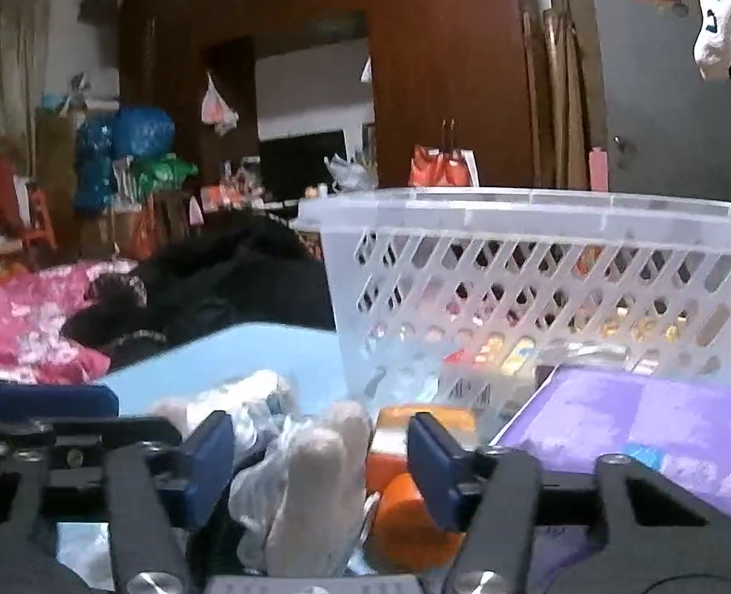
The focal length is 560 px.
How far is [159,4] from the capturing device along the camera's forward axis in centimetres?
305.9

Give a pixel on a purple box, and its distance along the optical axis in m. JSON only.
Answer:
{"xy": [694, 450], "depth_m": 0.142}

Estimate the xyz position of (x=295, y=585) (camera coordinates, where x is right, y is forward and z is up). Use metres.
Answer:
(-0.007, 0.057, -0.033)

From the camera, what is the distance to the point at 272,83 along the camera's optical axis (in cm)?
334.7

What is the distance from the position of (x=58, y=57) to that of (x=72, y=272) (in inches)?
85.53

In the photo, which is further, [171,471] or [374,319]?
[374,319]

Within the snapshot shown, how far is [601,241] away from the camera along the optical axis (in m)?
0.232

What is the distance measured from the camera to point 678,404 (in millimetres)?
169

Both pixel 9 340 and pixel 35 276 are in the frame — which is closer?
pixel 9 340

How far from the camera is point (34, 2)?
2.986 m

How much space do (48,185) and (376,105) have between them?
2.218m

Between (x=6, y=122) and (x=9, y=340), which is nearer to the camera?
(x=9, y=340)

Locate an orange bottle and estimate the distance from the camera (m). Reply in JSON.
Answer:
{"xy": [403, 502], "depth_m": 0.193}

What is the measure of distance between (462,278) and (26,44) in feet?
13.009

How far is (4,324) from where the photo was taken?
1.252 metres

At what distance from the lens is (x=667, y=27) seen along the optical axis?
6.978 ft

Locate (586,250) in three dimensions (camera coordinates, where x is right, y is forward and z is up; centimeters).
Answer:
(10.6, 25.2, 2.2)

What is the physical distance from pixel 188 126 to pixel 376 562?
3351 millimetres

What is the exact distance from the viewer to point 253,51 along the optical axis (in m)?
3.191
